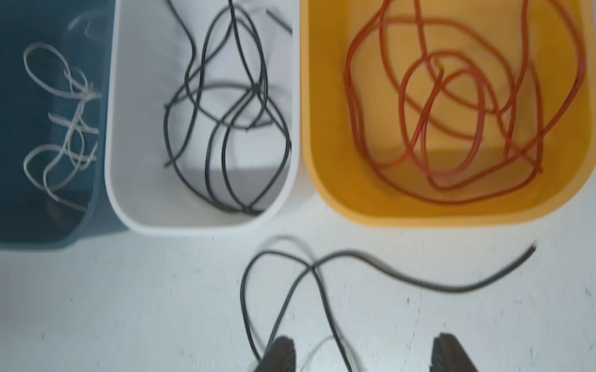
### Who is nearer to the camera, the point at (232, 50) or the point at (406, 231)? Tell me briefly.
Looks like the point at (406, 231).

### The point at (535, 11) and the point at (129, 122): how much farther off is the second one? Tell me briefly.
Roughly 9.4 centimetres farther from the camera.

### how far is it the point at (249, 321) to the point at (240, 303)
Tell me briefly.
1.6 centimetres

